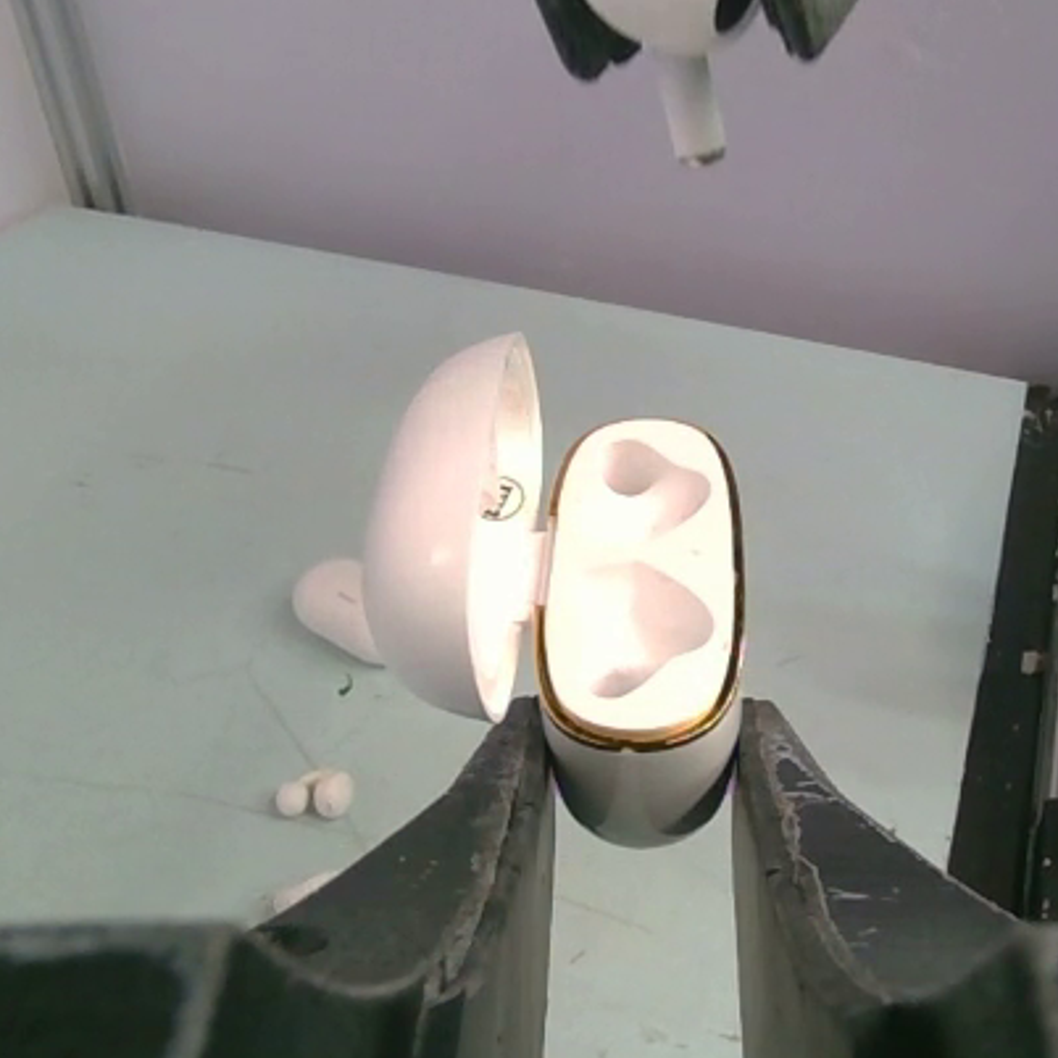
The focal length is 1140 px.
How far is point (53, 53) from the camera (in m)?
0.782
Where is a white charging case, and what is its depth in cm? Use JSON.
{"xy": [606, 577], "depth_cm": 12.9}
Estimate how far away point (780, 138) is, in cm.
69.1
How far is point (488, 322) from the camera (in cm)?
71.4
